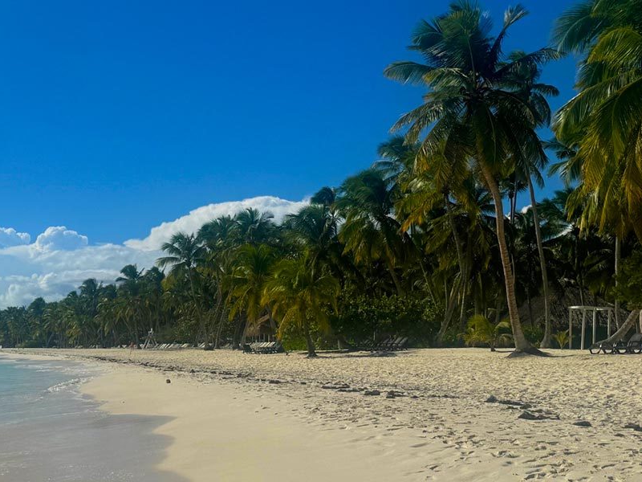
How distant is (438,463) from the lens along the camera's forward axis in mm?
6098

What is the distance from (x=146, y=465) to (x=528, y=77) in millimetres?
19796

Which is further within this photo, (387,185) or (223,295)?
(223,295)

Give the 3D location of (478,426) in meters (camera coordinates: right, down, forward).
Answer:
(1.72, 2.05, 8.03)

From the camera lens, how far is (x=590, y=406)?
10.3 meters

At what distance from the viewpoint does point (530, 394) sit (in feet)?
39.9

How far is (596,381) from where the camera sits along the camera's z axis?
13.6 m

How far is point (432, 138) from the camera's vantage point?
2133 centimetres

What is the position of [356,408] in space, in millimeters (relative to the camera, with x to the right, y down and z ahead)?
(496, 2457, 10385)

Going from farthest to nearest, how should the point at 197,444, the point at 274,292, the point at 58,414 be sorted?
the point at 274,292
the point at 58,414
the point at 197,444

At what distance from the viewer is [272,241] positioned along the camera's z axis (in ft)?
155

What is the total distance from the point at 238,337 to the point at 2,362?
17.7 m

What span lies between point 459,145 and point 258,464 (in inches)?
641

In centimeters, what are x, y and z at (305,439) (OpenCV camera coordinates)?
(-19, 222, 788)

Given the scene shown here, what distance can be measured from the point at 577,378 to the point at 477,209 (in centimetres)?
1802

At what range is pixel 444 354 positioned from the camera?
2452 centimetres

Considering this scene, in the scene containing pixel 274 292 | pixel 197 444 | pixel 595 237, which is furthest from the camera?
pixel 595 237

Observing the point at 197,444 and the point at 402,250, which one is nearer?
the point at 197,444

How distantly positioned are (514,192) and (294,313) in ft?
43.5

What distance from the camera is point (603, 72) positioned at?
733 inches

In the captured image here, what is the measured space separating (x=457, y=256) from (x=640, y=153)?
1886 centimetres

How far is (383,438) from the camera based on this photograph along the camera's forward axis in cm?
743

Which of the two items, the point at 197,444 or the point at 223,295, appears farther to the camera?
the point at 223,295
